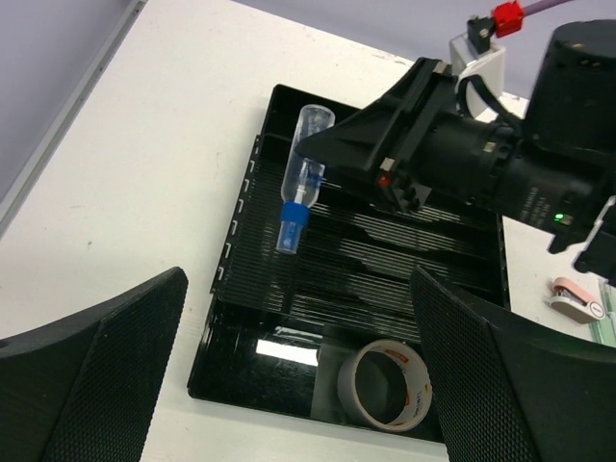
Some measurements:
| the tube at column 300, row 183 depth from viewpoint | 304 mm |
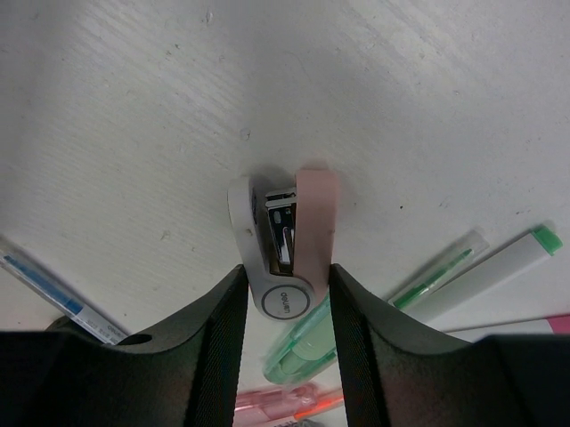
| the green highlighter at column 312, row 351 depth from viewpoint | 196 mm |
